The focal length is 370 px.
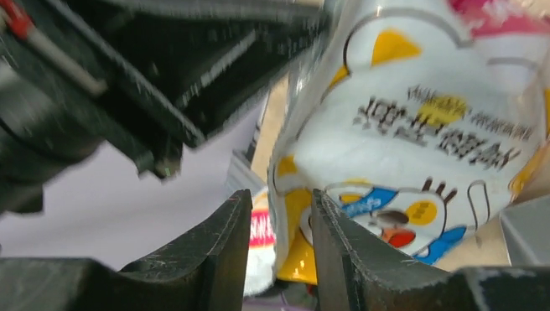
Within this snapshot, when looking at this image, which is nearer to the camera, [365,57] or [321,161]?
[365,57]

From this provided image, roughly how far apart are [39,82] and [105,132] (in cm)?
2.8

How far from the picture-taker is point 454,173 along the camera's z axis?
0.226 m

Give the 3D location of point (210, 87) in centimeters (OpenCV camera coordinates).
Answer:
(-2.9, -3.1, 16.4)

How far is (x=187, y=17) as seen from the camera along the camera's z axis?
14.2 cm

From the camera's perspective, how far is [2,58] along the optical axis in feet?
0.406

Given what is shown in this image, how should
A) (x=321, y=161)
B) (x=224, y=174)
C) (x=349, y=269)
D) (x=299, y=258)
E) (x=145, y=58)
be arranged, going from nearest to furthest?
(x=349, y=269) → (x=145, y=58) → (x=321, y=161) → (x=299, y=258) → (x=224, y=174)

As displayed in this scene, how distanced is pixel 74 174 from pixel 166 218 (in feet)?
0.699

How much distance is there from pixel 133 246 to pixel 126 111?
69.3cm

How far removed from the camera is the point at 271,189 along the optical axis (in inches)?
8.76

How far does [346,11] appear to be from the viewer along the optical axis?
154mm

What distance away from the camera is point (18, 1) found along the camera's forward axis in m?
0.115

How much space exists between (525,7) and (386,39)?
28.3 cm

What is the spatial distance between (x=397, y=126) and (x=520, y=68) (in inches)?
2.69

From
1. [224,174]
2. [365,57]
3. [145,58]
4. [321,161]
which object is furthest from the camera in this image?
[224,174]

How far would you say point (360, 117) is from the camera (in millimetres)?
202

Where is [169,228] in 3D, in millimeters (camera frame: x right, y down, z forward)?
(-229, 159, 798)

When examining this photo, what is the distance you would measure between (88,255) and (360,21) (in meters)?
0.740

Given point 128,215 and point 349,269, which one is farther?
point 128,215

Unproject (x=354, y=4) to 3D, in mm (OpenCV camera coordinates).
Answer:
(34, -64, 154)

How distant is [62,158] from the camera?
167mm

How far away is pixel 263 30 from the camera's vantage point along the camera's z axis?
0.511 ft

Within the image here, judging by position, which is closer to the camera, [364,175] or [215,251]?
[215,251]
